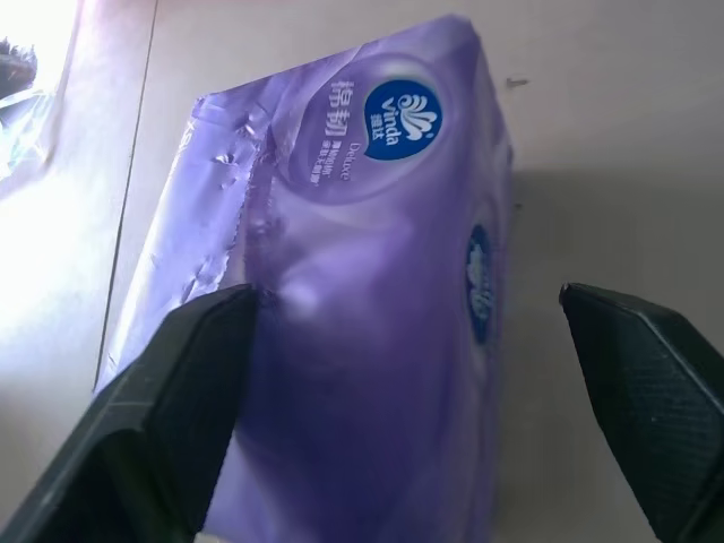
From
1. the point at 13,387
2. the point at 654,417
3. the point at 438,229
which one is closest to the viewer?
the point at 654,417

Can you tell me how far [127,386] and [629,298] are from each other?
8.4 centimetres

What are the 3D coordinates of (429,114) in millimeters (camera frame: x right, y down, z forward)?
(15, -36, 102)

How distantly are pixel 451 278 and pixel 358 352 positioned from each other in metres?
0.025

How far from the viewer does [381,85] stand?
4.32 inches

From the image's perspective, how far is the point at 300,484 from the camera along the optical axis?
8.0 centimetres

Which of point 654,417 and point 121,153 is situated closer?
point 654,417

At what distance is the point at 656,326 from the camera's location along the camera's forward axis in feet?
0.226

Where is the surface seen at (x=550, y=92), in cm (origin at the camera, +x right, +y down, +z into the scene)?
(6.6, -6.3, 15.4)

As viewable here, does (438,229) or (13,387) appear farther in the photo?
(13,387)

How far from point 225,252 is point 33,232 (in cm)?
25.9

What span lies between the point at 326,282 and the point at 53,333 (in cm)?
21.6

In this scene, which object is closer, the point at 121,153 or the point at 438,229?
the point at 438,229

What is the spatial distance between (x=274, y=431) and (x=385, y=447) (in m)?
0.022

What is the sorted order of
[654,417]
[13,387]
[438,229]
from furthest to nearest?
1. [13,387]
2. [438,229]
3. [654,417]

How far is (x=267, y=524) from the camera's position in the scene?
8.3 centimetres

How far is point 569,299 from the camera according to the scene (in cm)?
9.4

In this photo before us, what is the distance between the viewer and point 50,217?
28.9 cm

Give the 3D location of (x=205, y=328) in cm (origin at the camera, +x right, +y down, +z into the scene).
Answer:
(-2.7, 0.9, 7.6)

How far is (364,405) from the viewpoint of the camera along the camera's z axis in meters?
0.079

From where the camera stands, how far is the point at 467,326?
0.304ft

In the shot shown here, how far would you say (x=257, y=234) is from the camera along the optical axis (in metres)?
0.108

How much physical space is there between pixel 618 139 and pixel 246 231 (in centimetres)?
11.6
